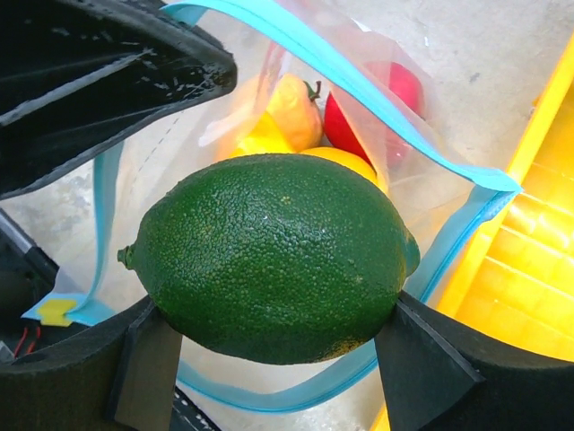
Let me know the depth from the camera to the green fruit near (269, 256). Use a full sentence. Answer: Along the camera's viewing axis, the green fruit near (269, 256) is 0.094 m out.
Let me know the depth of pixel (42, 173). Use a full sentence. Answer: Along the camera's viewing axis, pixel (42, 173) is 0.108 m out.
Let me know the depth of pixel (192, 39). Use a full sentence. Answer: Along the camera's viewing axis, pixel (192, 39) is 0.109 m out.
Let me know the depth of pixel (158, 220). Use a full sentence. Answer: Along the camera's viewing axis, pixel (158, 220) is 0.102 m out.
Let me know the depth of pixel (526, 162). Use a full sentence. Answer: Along the camera's viewing axis, pixel (526, 162) is 0.254 m out.
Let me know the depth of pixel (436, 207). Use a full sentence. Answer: Along the camera's viewing axis, pixel (436, 207) is 0.314 m out.
